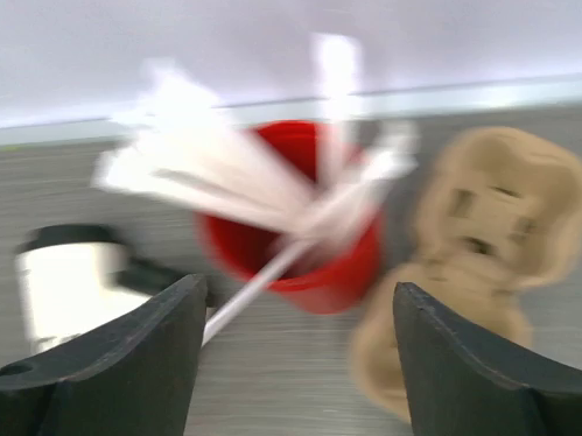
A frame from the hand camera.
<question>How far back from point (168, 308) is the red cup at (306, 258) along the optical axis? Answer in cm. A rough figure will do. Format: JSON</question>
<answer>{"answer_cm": 17}</answer>
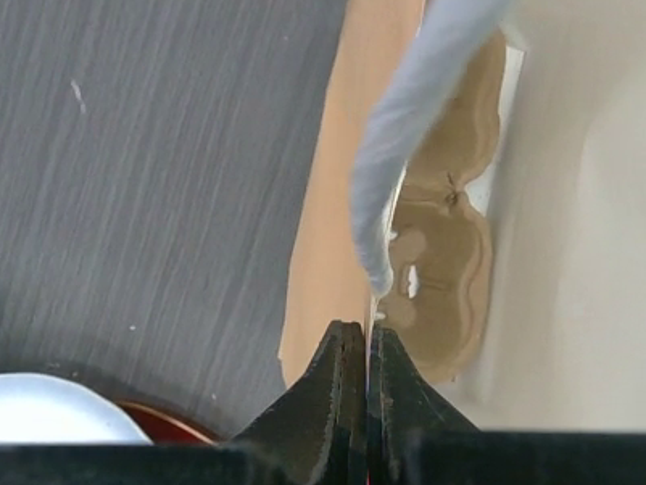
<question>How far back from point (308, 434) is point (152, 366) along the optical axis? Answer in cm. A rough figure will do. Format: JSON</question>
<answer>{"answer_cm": 36}</answer>
